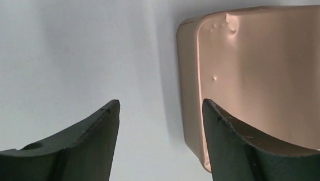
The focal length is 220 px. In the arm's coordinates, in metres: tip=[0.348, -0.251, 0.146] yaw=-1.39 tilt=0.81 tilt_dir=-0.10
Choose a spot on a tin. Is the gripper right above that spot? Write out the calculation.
Tin: at (263, 76)
Going straight down, the gripper lands at: (131, 81)
Error right in the image ≈ 0.141 m
Error up in the image ≈ 0.007 m
Image right, in the arm's axes = (cos(yaw), sin(yaw)) = (cos(-1.39), sin(-1.39)) = (0.180, -0.984)
Image up, in the arm's axes = (-sin(yaw), cos(yaw)) = (0.984, 0.180)
Move = error right × image right + error up × image up = 0.141 × (0.180, -0.984) + 0.007 × (0.984, 0.180) = (0.032, -0.137) m
Goal = tip + move = (0.348, -0.251) + (0.032, -0.137) = (0.380, -0.388) m
Length of the move = √(0.032² + (-0.137)²) = 0.141 m
Lined up (within 0.02 m)? 0.141 ≥ 0.02, so no
